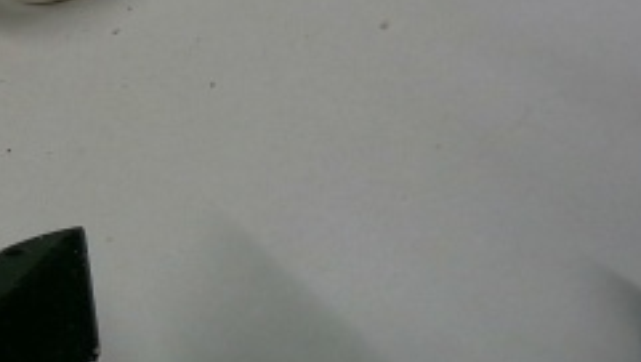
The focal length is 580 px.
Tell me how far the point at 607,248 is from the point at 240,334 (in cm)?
7.1

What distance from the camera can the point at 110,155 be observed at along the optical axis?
0.142 metres

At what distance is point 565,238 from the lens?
0.109 metres

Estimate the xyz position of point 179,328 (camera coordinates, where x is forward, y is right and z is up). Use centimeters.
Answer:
(11.4, -2.8, -2.9)

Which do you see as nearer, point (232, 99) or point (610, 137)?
point (610, 137)

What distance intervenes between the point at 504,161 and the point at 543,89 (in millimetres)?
21

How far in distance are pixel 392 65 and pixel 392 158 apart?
27 millimetres

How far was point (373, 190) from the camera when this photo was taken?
12.3 centimetres

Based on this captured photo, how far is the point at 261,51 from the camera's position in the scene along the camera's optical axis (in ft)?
0.500

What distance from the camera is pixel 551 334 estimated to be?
10.0cm

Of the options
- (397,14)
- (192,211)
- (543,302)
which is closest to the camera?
(543,302)

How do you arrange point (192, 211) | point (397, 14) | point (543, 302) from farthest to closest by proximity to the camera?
point (397, 14)
point (192, 211)
point (543, 302)

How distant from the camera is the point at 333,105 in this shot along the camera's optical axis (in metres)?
0.138

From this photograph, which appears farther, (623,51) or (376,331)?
(623,51)

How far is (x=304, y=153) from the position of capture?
0.132 metres

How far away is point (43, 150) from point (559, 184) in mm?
123

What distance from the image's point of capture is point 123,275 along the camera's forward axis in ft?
0.403

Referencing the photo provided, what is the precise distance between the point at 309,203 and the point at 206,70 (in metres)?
0.052

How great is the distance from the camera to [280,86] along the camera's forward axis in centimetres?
14.5

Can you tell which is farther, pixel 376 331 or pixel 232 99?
pixel 232 99

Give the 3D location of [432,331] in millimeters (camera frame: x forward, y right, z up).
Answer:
(104, 20, -27)

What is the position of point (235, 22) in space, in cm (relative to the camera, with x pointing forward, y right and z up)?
(16.1, -2.3, 4.3)

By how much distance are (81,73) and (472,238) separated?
11.5cm
